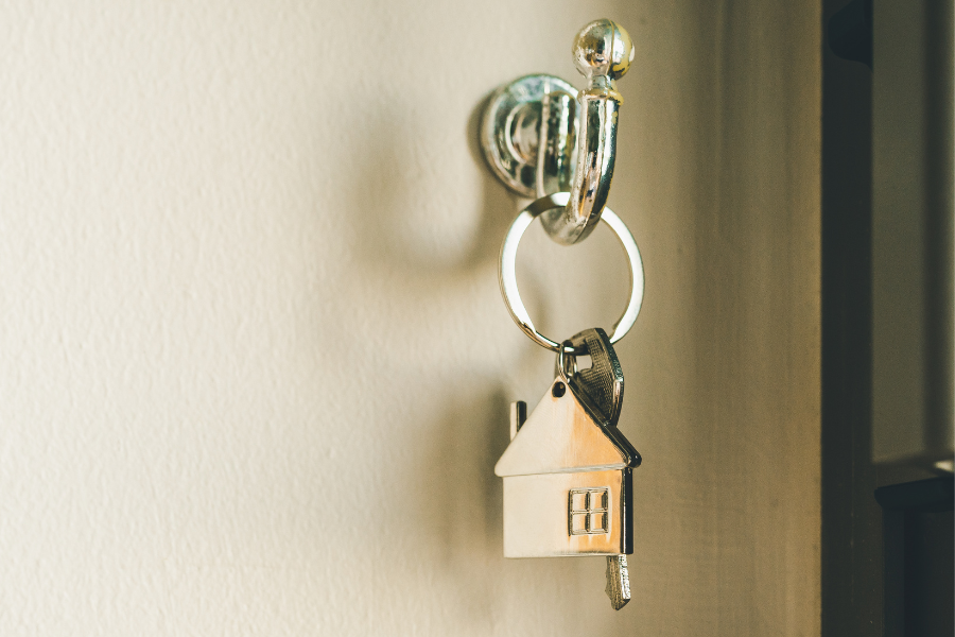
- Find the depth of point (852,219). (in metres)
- Around 0.266 metres
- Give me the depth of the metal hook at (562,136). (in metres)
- Around 0.255 metres
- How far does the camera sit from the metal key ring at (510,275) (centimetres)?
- Around 24.6 centimetres
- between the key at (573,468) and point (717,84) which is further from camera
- Point (717,84)
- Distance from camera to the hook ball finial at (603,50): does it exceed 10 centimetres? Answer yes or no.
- Yes
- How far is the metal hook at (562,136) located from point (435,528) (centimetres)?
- Around 8.9 centimetres
